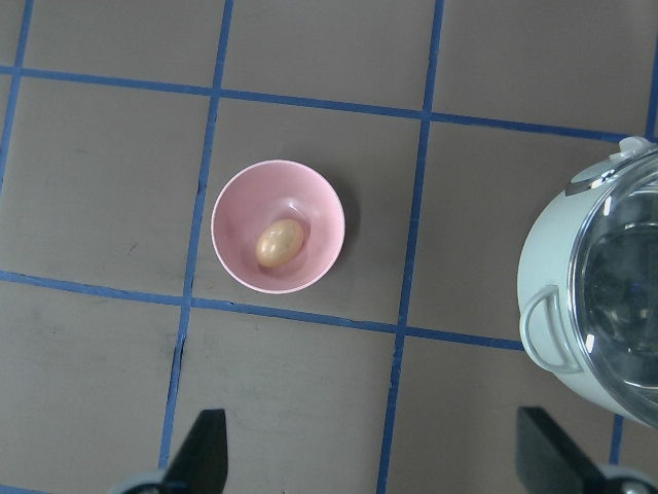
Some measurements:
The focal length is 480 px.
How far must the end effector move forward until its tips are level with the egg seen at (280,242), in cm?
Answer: 34.5
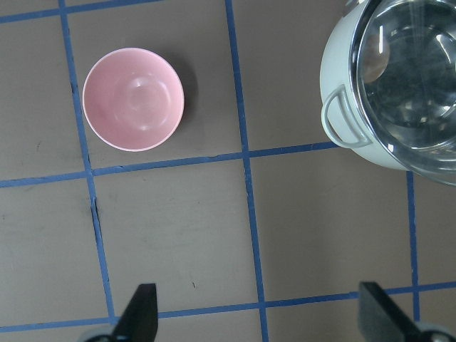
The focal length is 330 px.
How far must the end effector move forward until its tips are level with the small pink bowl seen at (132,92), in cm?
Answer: 33.4
